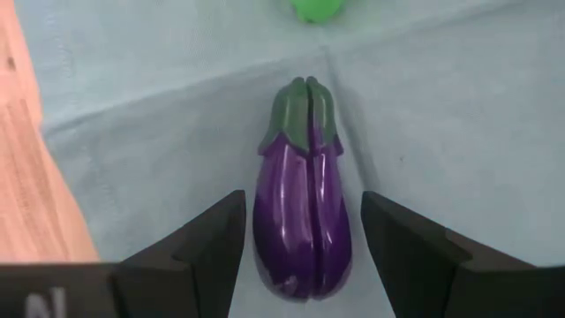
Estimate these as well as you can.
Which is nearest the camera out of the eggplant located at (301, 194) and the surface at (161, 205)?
eggplant located at (301, 194)
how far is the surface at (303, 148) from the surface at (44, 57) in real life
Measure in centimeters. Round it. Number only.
11
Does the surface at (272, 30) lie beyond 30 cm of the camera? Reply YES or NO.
NO
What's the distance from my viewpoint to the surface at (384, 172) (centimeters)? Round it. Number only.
12
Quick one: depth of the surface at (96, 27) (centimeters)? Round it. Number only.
12
